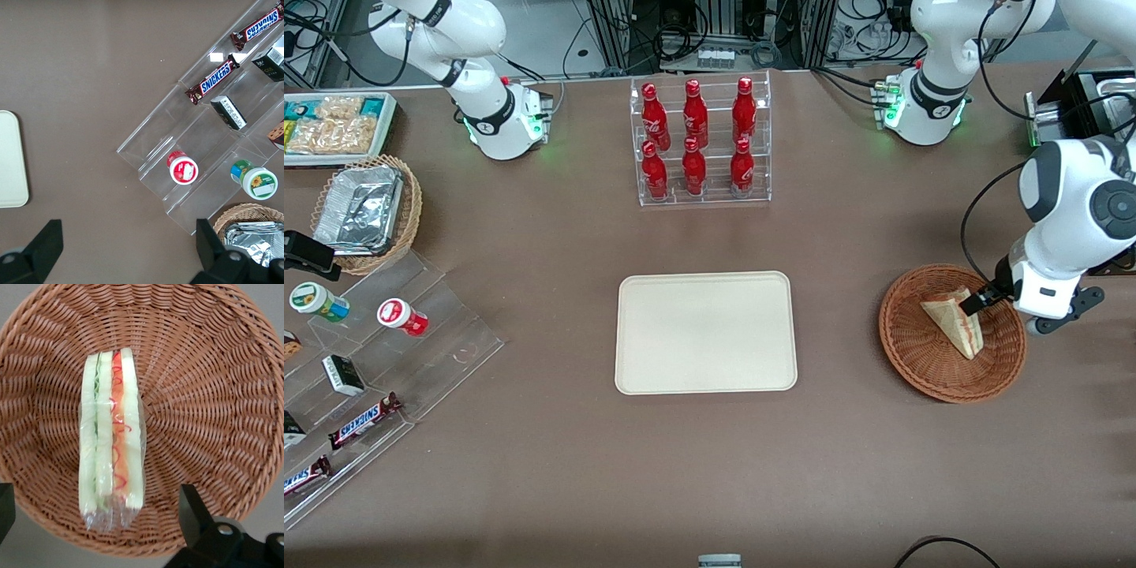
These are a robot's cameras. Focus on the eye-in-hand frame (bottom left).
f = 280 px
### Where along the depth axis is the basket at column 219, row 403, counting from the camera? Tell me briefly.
Close to 29.7 cm.

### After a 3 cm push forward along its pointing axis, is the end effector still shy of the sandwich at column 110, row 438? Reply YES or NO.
YES.

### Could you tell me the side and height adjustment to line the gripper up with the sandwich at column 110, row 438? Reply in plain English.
0.5 cm right and 1.0 cm up in the gripper's own frame.

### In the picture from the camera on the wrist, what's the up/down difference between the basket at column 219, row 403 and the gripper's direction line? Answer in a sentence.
Go 2.5 cm up.

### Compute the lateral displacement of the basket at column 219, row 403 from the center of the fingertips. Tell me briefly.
Looks like 11.9 cm right.

